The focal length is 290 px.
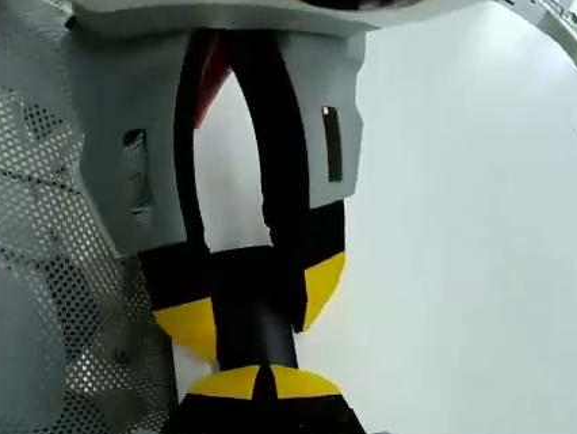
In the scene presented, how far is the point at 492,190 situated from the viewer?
19.3 centimetres

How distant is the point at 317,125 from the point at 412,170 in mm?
125

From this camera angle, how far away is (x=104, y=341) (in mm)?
118

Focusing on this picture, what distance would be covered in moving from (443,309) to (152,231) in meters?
0.168

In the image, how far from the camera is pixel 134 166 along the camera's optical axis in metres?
0.070

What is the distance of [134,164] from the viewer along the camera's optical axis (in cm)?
7.0

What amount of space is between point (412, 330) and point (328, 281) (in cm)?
7.2

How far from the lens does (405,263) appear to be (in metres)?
0.163

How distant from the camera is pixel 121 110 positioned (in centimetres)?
6.0

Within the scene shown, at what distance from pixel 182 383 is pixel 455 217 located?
0.204 m

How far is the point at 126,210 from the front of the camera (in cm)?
7.3

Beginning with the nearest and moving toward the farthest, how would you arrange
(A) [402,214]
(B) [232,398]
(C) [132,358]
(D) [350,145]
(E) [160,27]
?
(E) [160,27]
(B) [232,398]
(D) [350,145]
(C) [132,358]
(A) [402,214]

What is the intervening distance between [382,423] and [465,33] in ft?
1.599

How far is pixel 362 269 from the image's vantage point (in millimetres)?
160

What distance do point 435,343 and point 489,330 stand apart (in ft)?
0.166

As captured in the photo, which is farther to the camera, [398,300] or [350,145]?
[398,300]

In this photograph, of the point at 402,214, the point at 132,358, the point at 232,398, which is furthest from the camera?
the point at 402,214

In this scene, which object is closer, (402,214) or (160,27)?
(160,27)

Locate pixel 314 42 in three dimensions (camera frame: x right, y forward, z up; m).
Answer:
(0.009, 0.077, 0.054)

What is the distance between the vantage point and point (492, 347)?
14.7cm

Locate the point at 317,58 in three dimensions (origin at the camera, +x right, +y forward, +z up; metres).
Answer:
(0.010, 0.081, 0.050)

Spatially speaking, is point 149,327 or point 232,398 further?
point 149,327

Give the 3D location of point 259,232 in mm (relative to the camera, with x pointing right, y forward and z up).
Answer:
(-17, 162, -9)
